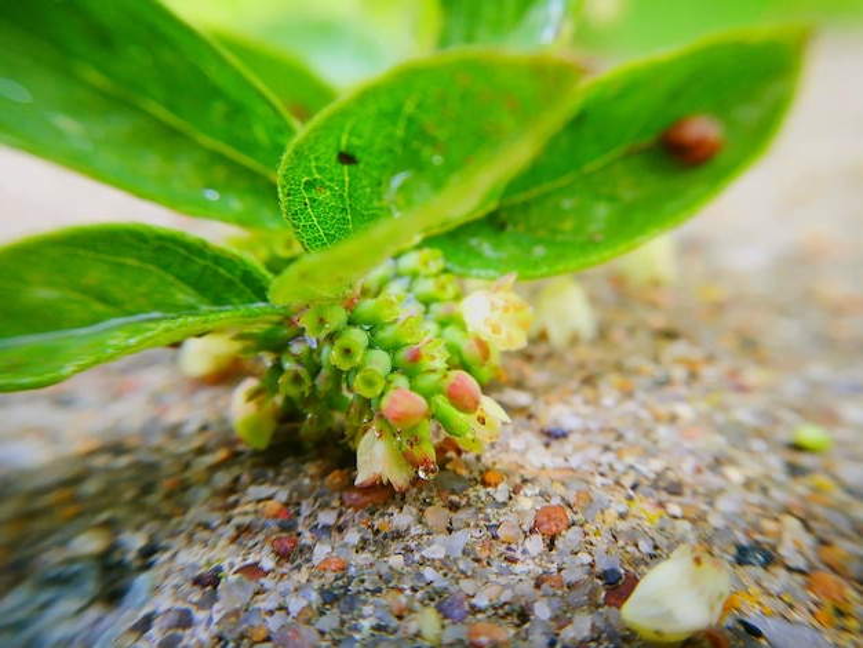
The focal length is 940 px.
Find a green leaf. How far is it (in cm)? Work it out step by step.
Location: (632, 159)
Endpoints: (458, 272), (803, 40)
Apparent size = √((803 − 458)² + (272 − 40)²) = 416 px
Real size ≈ 2.8 cm
Distance = focal length × real size ÷ apparent size = 940 × 2.8 ÷ 416 = 6.3 cm
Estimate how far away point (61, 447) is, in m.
0.071
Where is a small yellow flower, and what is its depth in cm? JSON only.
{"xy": [678, 597], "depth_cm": 4.9}
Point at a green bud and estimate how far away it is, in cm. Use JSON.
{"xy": [377, 310], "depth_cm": 5.4}
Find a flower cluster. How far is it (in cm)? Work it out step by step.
Location: (389, 368)
Endpoints: (235, 415), (530, 321)
Apparent size = √((530 − 235)² + (415 − 321)²) = 310 px
Real size ≈ 1.8 cm
Distance = focal length × real size ÷ apparent size = 940 × 1.8 ÷ 310 = 5.5 cm
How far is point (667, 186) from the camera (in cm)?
6.5
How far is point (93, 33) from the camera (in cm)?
6.1
